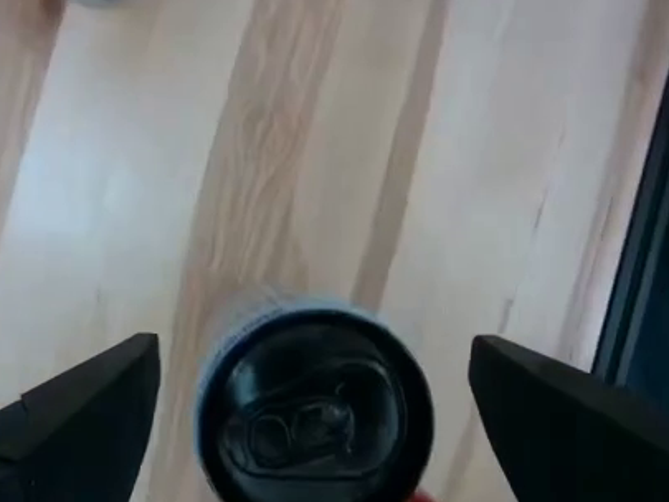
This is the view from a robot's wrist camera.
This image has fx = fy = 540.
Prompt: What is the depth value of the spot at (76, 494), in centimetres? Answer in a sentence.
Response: Seen from the camera, the spot at (76, 494) lies at a depth of 6.6 centimetres.

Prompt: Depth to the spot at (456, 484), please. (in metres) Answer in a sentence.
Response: Looking through the camera, the spot at (456, 484) is about 0.303 metres away.

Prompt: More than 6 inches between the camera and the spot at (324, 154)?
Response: Yes

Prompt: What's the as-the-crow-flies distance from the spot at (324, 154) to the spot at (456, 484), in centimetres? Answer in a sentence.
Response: The spot at (324, 154) and the spot at (456, 484) are 19.5 centimetres apart.

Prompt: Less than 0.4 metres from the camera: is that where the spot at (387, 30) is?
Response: Yes

